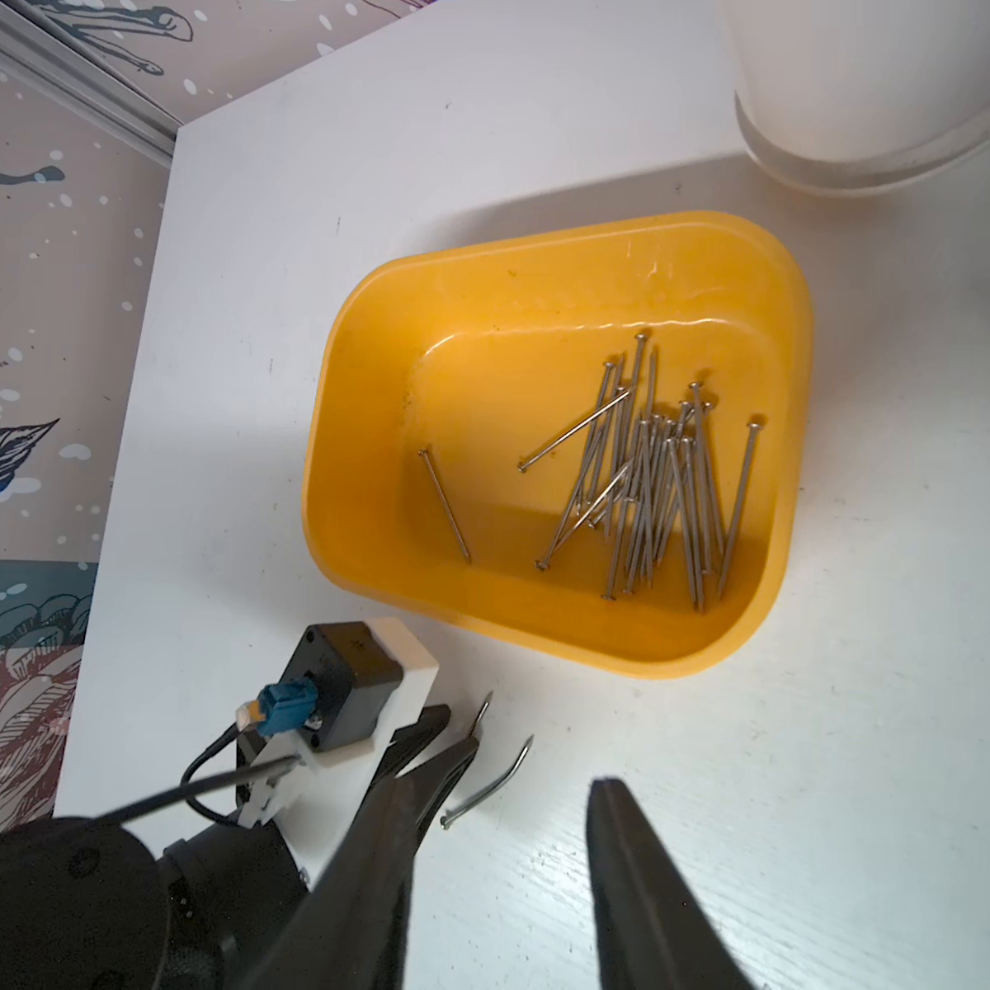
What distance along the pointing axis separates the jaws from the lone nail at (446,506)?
228 mm.
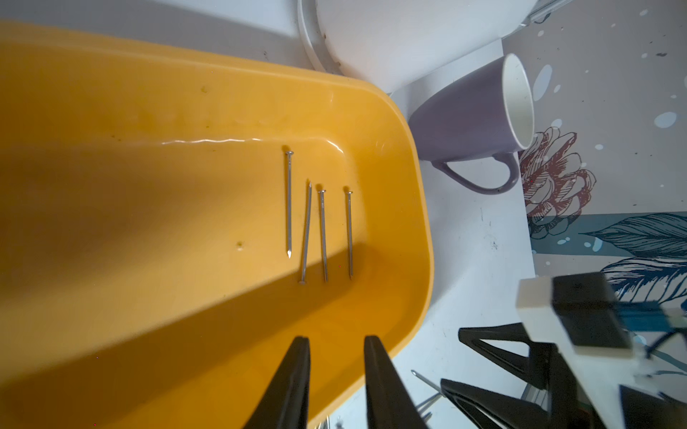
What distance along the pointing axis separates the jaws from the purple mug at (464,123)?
172 mm.
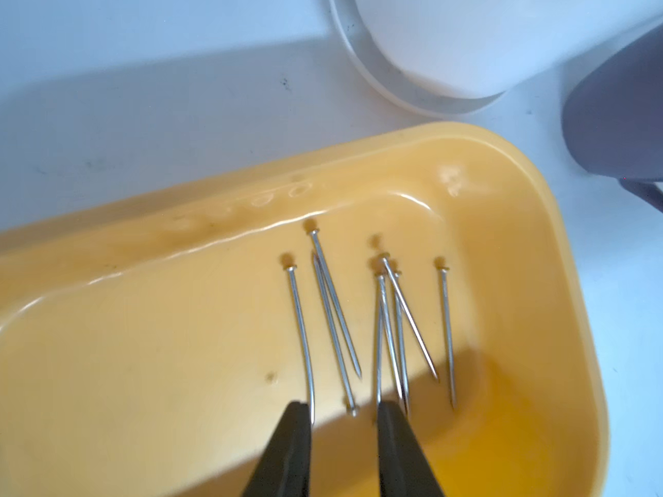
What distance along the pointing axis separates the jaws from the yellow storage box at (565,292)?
44 mm.
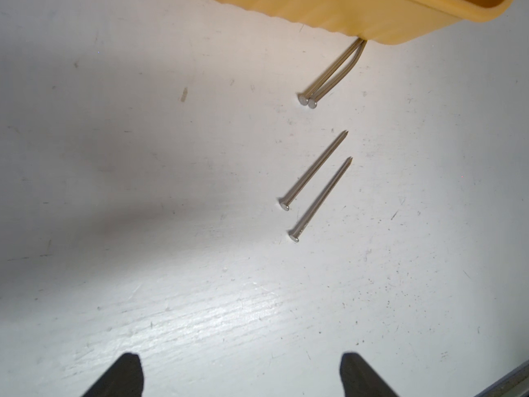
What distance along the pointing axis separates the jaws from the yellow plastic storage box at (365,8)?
118 mm.
